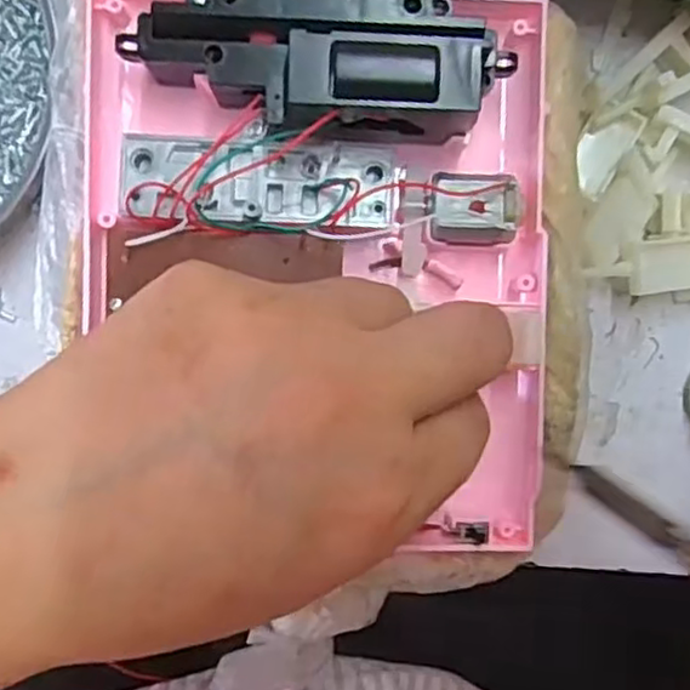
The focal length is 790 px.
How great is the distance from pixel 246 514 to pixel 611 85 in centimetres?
19.0

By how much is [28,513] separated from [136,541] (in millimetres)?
21

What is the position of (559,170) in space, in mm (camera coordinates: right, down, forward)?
(64, -52, 231)

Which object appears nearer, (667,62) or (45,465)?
(45,465)

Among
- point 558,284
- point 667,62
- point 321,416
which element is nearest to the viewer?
point 321,416

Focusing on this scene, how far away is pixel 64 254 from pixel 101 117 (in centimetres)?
4.1

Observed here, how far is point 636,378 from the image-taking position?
0.28m

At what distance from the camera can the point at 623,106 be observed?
26.2cm

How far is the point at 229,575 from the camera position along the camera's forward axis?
15.5cm

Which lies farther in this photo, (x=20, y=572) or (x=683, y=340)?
(x=683, y=340)

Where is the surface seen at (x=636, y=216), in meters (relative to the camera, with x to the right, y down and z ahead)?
(0.099, -0.044, 0.263)

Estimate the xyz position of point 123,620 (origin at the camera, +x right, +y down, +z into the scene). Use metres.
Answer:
(-0.043, 0.054, 0.158)

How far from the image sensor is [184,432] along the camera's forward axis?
0.15m

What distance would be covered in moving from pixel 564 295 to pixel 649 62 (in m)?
0.09

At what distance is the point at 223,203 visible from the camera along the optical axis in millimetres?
229

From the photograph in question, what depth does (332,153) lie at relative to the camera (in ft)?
0.76

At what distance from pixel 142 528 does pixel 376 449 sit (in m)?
0.05

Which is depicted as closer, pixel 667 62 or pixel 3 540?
pixel 3 540

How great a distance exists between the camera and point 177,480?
15.4cm

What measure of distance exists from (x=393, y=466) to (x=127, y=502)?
0.169ft

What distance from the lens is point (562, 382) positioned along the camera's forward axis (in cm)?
23.1

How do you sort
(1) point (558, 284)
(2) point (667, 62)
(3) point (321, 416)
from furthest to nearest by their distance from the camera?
(2) point (667, 62), (1) point (558, 284), (3) point (321, 416)

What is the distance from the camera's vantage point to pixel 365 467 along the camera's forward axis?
15.3 cm
